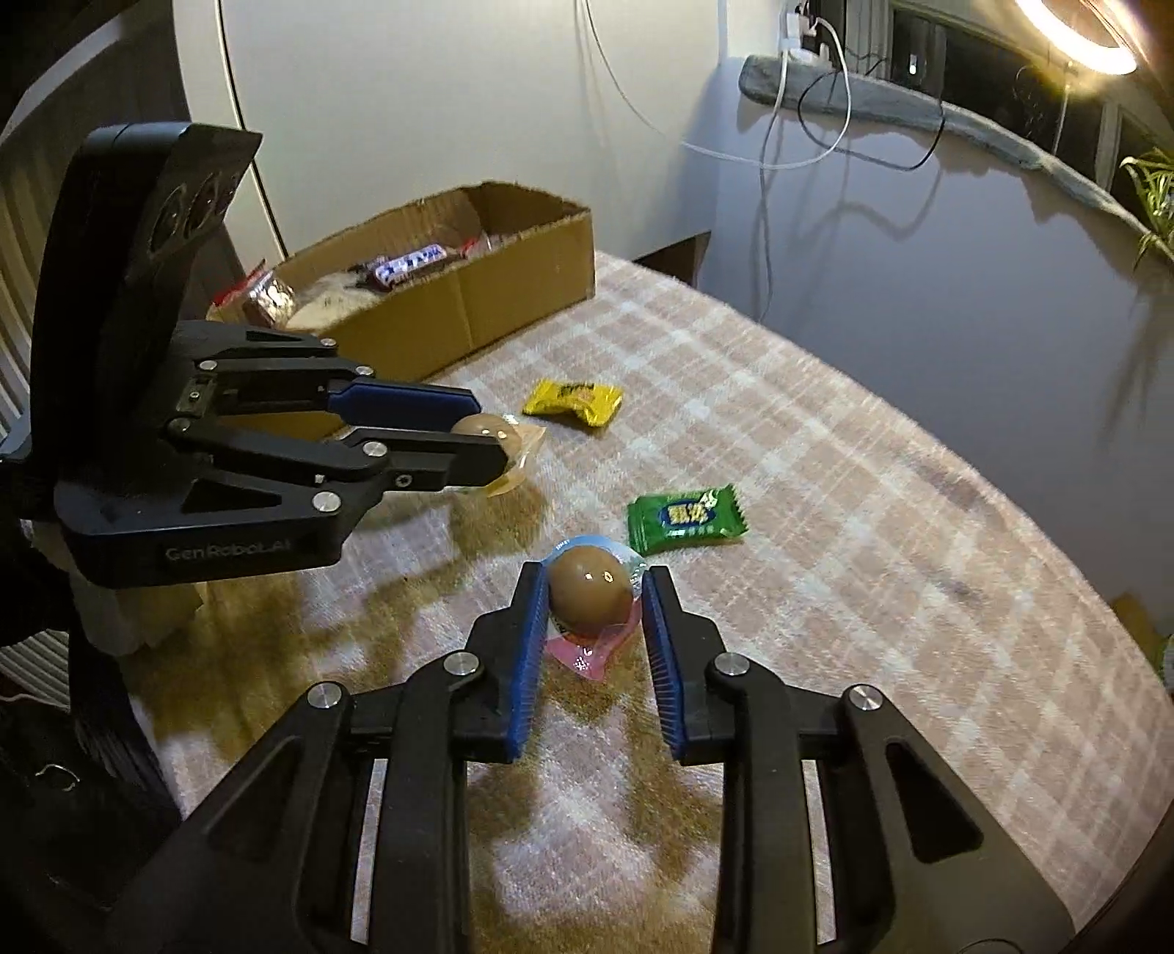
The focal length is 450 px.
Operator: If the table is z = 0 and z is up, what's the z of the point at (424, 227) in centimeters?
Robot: 3.7 centimetres.
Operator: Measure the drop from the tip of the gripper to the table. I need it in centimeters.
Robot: 3.4 centimetres.
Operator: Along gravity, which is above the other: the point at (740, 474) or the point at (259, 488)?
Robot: The point at (259, 488).
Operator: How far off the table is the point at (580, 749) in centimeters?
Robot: 0.0 centimetres.
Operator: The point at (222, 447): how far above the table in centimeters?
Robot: 9.7 centimetres.
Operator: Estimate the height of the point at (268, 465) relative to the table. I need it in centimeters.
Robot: 8.7 centimetres.
